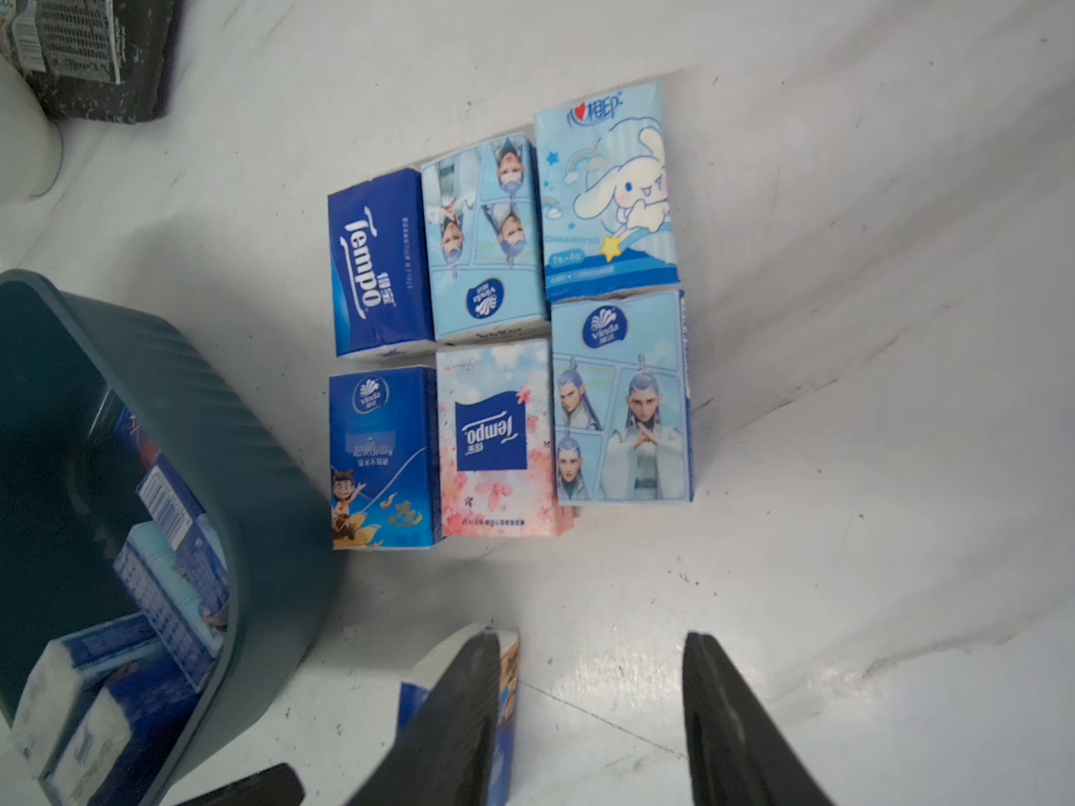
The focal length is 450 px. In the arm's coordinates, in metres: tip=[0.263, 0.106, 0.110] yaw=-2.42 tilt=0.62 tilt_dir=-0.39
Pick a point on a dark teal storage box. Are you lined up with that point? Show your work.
Dark teal storage box: at (54, 348)
Going straight down, the gripper lands at: (661, 553)
Error right in the picture ≈ -0.347 m
Error up in the picture ≈ 0.090 m
Picture right, in the arm's axes = (cos(yaw), sin(yaw)) = (cos(-2.42), sin(-2.42)) = (-0.751, -0.661)
Picture up, in the arm's axes = (-sin(yaw), cos(yaw)) = (0.661, -0.751)
Move = error right × picture right + error up × picture up = -0.347 × (-0.751, -0.661) + 0.090 × (0.661, -0.751) = (0.320, 0.162) m
New position = tip + move = (0.263, 0.106) + (0.320, 0.162) = (0.583, 0.268) m
Distance to move = √(0.320² + 0.162²) = 0.359 m
Lined up (within 0.02 m)? 0.359 ≥ 0.02, so no
